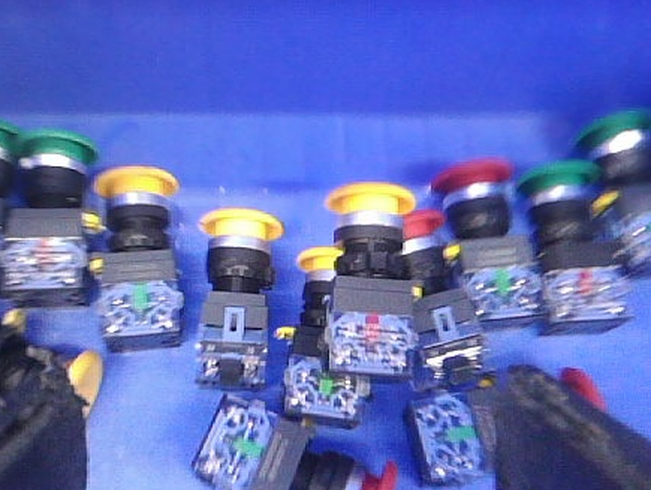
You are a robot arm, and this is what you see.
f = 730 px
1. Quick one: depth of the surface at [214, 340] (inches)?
approximately 11.8 in
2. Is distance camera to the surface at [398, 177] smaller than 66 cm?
yes
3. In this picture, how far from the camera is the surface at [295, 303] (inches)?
approximately 13.5 in
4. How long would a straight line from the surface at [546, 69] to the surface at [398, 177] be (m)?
approximately 0.086 m
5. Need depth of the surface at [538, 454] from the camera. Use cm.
approximately 10.0 cm
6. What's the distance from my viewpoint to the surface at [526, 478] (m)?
approximately 0.104 m
